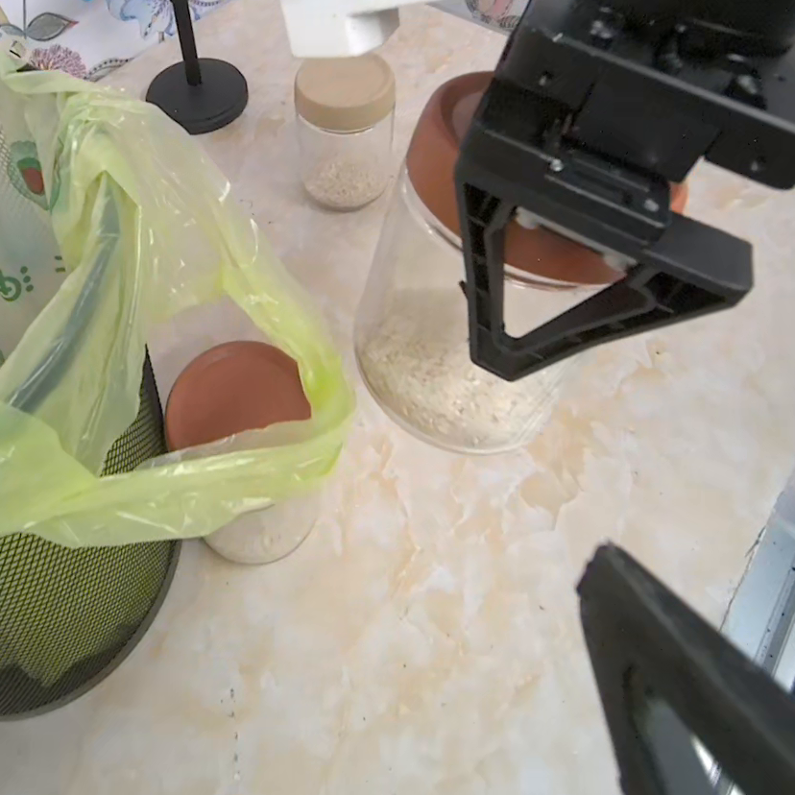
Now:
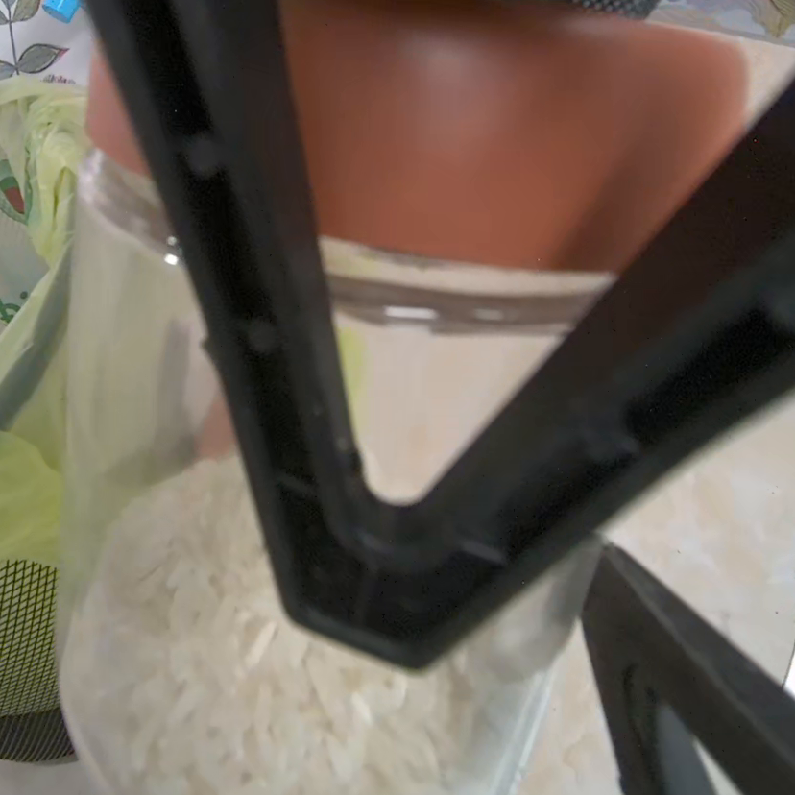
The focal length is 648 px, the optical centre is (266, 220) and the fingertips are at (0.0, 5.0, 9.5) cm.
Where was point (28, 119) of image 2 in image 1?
[64, 112]
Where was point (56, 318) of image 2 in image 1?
[86, 315]
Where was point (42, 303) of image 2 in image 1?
[76, 300]
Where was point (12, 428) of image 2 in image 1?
[38, 413]
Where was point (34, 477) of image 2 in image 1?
[51, 460]
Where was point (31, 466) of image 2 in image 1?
[50, 449]
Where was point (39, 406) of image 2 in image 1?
[63, 395]
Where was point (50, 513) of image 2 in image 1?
[59, 493]
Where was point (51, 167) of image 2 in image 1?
[88, 166]
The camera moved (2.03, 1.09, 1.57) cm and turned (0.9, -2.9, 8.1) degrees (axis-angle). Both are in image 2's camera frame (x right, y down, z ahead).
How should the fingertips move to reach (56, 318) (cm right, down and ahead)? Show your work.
Match in image 1: (86, 315)
Lens distortion: small
Without the rotation = (86, 315) rotated by (-0.9, 2.9, -8.1) degrees = (136, 346)
Parallax in x = 136 - 56 = 80 px
Pixels from centre = 136 - 266 = -130 px
Depth = (focal length * move right - pixels from centre * move ahead) / parallax = (648 * 2.03 - (-130) * 1.57) / 80 = (1315.44 - (-204.1)) / 80 = 1519.54 / 80 = 19.0 cm
Right of the camera ~ -6.2 cm
Down from the camera ~ 2.7 cm
Offset = (right, down, depth) - fingertips = (-6.2, 2.7, 19.0) - (0.0, 5.0, 9.5) = (-6.2, -2.3, 9.5) cm
Between the fingers? no
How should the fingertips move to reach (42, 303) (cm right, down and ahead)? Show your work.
Match in image 1: (76, 300)
Lens distortion: small
Without the rotation = (76, 300) rotated by (-0.9, 2.9, -8.1) degrees = (124, 333)
Parallax in x = 124 - 42 = 82 px
Pixels from centre = 124 - 266 = -142 px
Depth = (focal length * move right - pixels from centre * move ahead) / parallax = (648 * 2.03 - (-142) * 1.57) / 82 = (1315.44 - (-222.94)) / 82 = 1538.38 / 82 = 18.8 cm
Right of the camera = (x - centre x) * depth / focal length = (42 - 266) * 18.8 / 648 = -6.5 cm
Down from the camera = (y - centre y) * depth / focal length = (303 - 220) * 18.8 / 648 = 2.4 cm
Offset = (right, down, depth) - fingertips = (-6.5, 2.4, 18.8) - (0.0, 5.0, 9.5) = (-6.5, -2.6, 9.3) cm
Between the fingers? no
